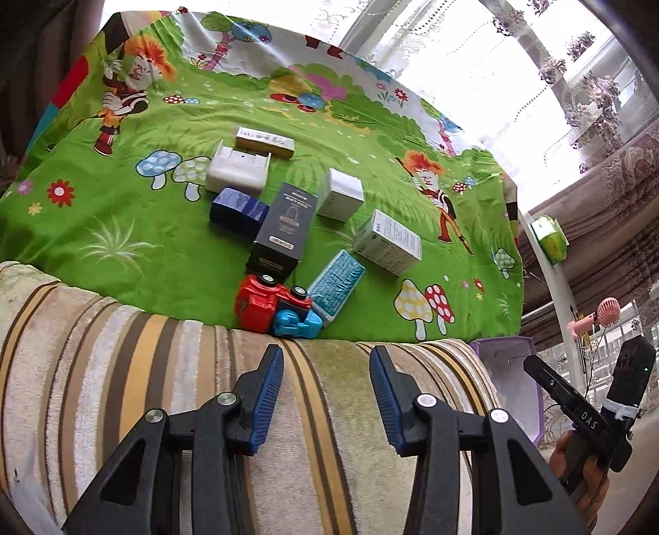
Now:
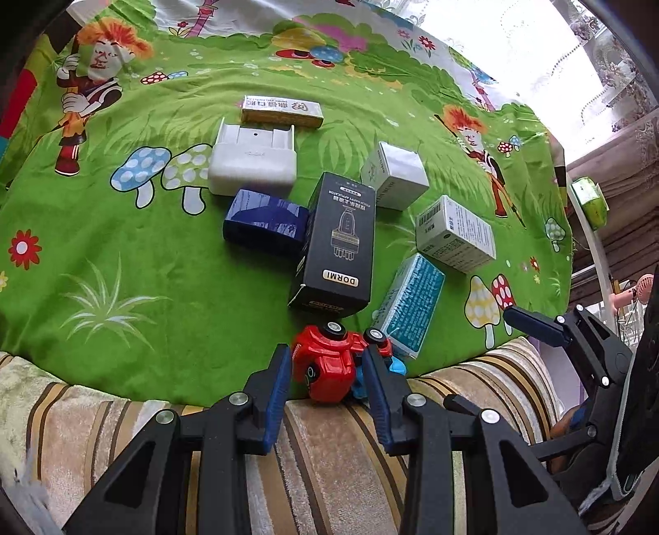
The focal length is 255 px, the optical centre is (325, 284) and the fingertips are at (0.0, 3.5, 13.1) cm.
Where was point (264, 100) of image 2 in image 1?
[253, 132]
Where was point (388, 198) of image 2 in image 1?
[332, 210]
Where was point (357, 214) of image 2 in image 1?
[301, 209]
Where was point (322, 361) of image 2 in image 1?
[252, 297]
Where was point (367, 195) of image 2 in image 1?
[311, 200]
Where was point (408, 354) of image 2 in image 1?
[324, 316]
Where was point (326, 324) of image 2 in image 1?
[262, 275]
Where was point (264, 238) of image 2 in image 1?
[237, 221]
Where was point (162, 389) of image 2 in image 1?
[143, 304]
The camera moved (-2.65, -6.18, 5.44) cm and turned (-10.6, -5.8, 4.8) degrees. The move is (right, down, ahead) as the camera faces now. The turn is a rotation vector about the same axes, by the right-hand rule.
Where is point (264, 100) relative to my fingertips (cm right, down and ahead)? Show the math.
Match in image 1: (253, 132)
Lens distortion: too large to triangulate
Depth by eye ≈ 19.1 cm
Right of the camera ≈ -5.8 cm
Down from the camera ≈ -17.7 cm
From the fingertips = (right, down, depth) - fingertips = (-5.8, -17.7, 19.1) - (0.0, 3.5, 13.1) = (-5.8, -21.2, 6.0) cm
Between the fingers? no
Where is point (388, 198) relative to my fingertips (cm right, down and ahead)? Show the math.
Match in image 1: (332, 210)
Lens distortion: small
Corrected for the turn = (332, 210) rotated by (10.6, 5.8, -4.8) degrees = (351, 153)
Shift in y = 153 - 198 = -45 px
Pixels from centre = 153 - 284 = -131 px
Depth = (focal length × move down - pixels from centre × move ahead) / shift = (255 × (-6.18) - (-131) × 5.44) / (-45) = (-1575.9 - (-712.64)) / (-45) = -863.26 / (-45) = 19.2 cm
Right of the camera ≈ 5.1 cm
Down from the camera ≈ -6.9 cm
From the fingertips = (right, down, depth) - fingertips = (5.1, -6.9, 19.2) - (0.0, 3.5, 13.1) = (5.1, -10.4, 6.1) cm
Between the fingers? no
